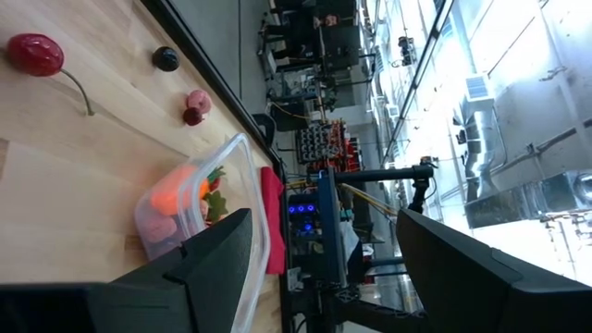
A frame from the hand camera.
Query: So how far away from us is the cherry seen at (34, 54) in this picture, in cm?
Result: roughly 17.1 centimeters
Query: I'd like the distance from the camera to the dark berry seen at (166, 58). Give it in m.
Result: roughly 0.310 meters
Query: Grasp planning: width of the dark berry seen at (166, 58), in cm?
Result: roughly 2.6 centimeters
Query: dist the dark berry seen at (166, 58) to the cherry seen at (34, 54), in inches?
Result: roughly 5.8 inches
